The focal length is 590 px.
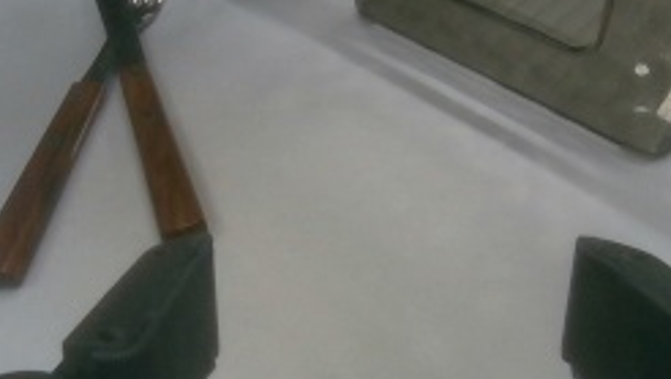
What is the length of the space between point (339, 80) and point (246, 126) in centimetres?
4.5

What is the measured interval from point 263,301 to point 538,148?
0.116 m

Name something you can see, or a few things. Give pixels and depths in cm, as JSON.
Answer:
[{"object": "wooden-handled knife", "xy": [143, 113], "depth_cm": 23.8}]

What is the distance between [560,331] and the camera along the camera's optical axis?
0.574 ft

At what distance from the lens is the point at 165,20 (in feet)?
0.968

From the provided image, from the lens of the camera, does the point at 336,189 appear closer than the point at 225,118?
Yes

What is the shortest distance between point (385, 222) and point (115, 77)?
0.144 m

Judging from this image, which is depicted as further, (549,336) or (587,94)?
(587,94)

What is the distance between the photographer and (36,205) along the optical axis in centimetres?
21.4

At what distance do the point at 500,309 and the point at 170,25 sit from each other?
0.206 metres

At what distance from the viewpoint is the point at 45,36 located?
29.5 cm

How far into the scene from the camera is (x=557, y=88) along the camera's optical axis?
220mm

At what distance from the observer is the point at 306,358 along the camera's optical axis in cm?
17.7

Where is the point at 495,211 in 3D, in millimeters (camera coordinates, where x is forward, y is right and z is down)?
(205, 55, 8)

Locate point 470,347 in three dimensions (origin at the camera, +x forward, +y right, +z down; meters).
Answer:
(0.174, 0.041, 0.048)

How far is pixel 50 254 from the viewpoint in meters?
0.211

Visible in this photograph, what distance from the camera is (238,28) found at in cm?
28.5

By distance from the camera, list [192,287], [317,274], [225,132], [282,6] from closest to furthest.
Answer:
1. [192,287]
2. [317,274]
3. [225,132]
4. [282,6]
